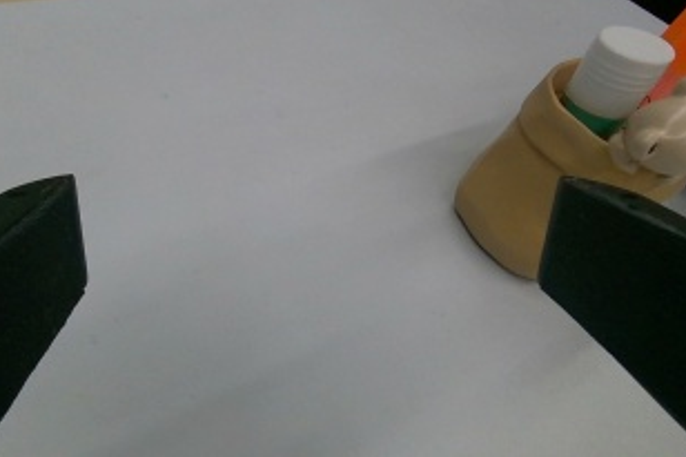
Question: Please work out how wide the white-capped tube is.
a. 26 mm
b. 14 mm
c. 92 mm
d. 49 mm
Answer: a.

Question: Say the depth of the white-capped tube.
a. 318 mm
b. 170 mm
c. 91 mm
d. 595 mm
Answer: b.

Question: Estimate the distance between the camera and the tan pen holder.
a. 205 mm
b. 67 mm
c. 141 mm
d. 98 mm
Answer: a.

